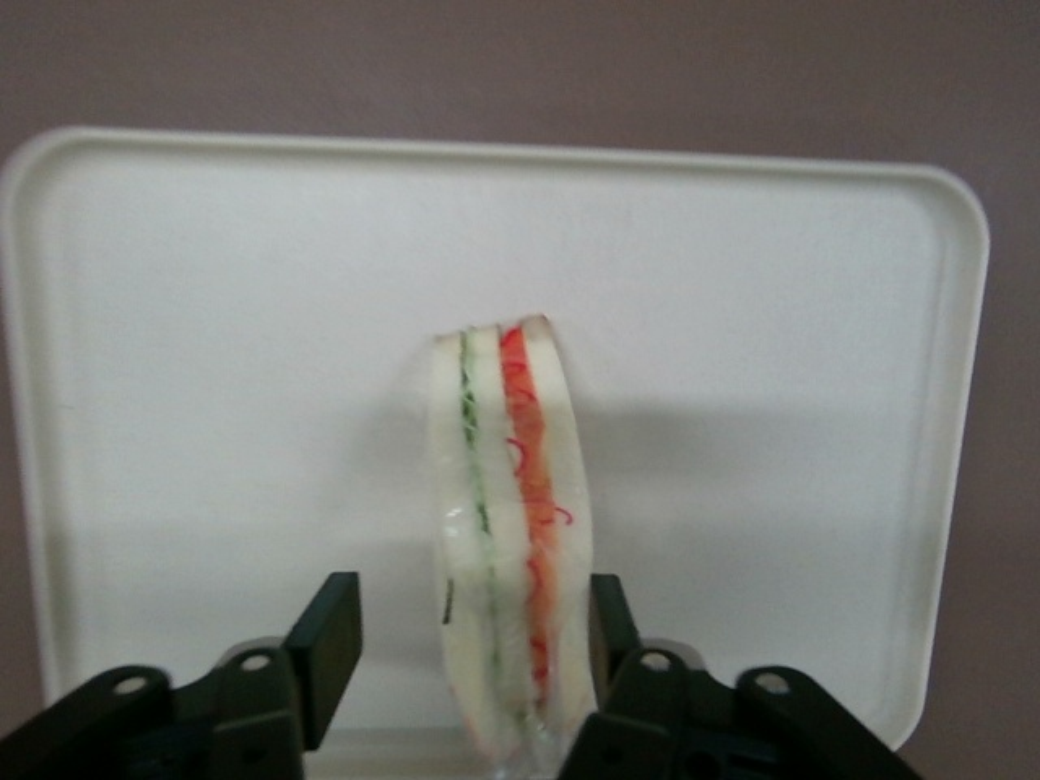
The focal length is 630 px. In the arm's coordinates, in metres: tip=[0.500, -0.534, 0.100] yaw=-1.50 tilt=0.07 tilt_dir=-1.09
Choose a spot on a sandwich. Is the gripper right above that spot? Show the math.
Sandwich: pixel (501, 537)
Spot straight below the gripper: (477, 553)
Gap right in the picture: about 0.007 m
Gap up in the picture: about 0.003 m
Picture right, in the arm's axes = (cos(yaw), sin(yaw)) = (cos(-1.50), sin(-1.50)) = (0.071, -0.997)
Picture up, in the arm's axes = (-sin(yaw), cos(yaw)) = (0.997, 0.071)
Move = gap right * picture right + gap up * picture up = 0.007 * (0.071, -0.997) + 0.003 * (0.997, 0.071) = (0.003, -0.007) m
New position = tip + move = (0.500, -0.534) + (0.003, -0.007) = (0.503, -0.541) m
Distance to move = sqrt(0.003^2 + (-0.007)^2) = 0.008 m
Lined up (within 0.02 m)? 0.008 < 0.02, so yes
